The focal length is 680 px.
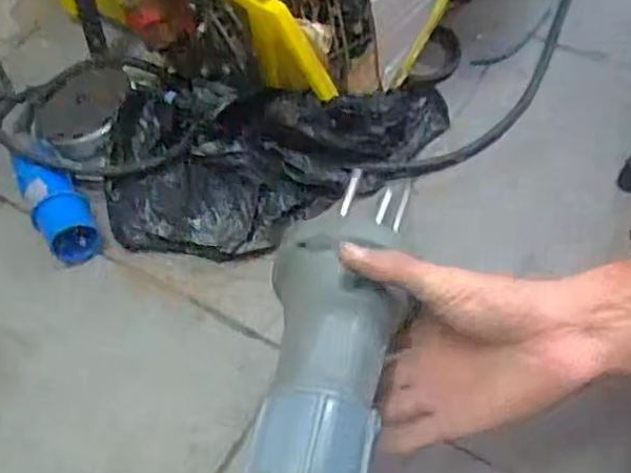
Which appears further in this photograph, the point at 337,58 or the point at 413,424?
the point at 337,58

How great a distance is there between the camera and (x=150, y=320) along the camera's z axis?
0.56 metres

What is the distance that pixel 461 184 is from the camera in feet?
2.17

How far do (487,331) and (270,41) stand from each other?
1.062ft

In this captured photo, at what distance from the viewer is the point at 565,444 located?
0.49 meters

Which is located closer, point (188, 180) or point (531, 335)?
point (531, 335)

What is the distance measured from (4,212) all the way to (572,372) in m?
0.51

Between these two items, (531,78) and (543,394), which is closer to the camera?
(543,394)

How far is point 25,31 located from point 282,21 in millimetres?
321

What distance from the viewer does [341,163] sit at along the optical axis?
616 mm

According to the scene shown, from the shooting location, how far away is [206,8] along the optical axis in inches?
22.24

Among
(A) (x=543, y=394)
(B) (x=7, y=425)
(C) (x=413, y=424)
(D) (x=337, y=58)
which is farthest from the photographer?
(D) (x=337, y=58)

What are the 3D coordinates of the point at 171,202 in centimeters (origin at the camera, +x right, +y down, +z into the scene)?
(-12.5, -2.8, 59.5)

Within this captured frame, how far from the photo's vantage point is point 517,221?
668 millimetres

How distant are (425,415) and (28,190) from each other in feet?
1.31

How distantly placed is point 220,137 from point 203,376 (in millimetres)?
215

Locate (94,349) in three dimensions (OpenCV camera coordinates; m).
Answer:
(-0.182, 0.093, 0.549)

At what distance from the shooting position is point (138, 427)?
0.52 metres

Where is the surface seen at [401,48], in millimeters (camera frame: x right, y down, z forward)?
(72, -156, 595)

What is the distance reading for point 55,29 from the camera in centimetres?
75.2

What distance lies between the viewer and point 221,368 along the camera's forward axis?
1.772ft

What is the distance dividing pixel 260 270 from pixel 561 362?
0.971ft

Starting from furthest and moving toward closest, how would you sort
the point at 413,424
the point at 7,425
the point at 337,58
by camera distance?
the point at 337,58 > the point at 7,425 > the point at 413,424
